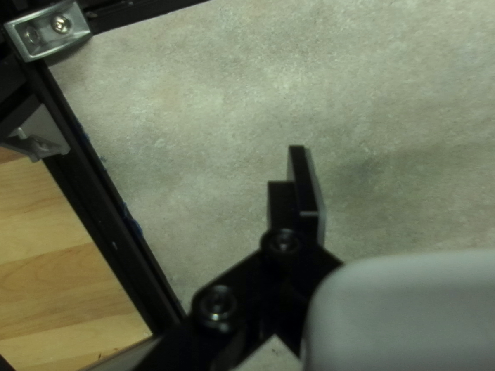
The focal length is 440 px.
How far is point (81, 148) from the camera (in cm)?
24.2
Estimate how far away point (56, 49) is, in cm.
21.4
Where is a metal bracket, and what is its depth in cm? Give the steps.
Pixel: (50, 29)
Edge pixels: (14, 43), (84, 17)
Size in the image = sqrt((84 - 14)^2 + (43 - 17)^2) = 75 px
True size ≈ 3.4 cm
Distance from the camera = focal length * true size / size in the image = 440 * 3.4 / 75 = 19.9 cm
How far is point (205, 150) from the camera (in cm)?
25.8
